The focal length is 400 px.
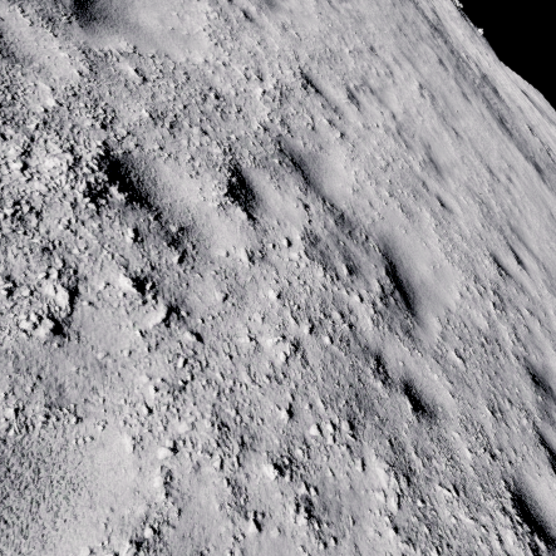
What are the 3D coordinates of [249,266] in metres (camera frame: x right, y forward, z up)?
(-0.21, 3.04, 0.09)

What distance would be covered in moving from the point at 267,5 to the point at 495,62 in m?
28.9

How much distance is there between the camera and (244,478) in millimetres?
2079

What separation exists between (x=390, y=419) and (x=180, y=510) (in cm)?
169

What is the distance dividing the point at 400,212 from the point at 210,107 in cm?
273

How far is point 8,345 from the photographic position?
6.08 ft

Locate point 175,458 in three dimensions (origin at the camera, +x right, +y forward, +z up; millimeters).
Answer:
(-484, 1953, -860)

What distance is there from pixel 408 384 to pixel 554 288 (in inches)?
232

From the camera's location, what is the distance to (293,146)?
15.2 feet

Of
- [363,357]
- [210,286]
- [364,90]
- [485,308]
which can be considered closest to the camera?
[210,286]

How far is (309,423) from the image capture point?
251 cm

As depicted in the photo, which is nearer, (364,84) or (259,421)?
(259,421)

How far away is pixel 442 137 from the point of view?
8531 mm

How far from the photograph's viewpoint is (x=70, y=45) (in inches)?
133

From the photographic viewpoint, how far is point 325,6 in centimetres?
871

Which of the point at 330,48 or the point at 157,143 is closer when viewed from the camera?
the point at 157,143

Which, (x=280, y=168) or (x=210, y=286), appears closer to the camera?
(x=210, y=286)

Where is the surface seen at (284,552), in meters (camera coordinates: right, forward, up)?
(0.04, 1.97, -1.34)

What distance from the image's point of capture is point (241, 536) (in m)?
1.91

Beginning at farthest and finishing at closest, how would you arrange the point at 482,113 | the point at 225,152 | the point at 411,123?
1. the point at 482,113
2. the point at 411,123
3. the point at 225,152

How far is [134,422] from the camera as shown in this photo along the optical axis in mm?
1950

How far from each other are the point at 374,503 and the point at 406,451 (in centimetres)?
54

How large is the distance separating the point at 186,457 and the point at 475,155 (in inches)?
385
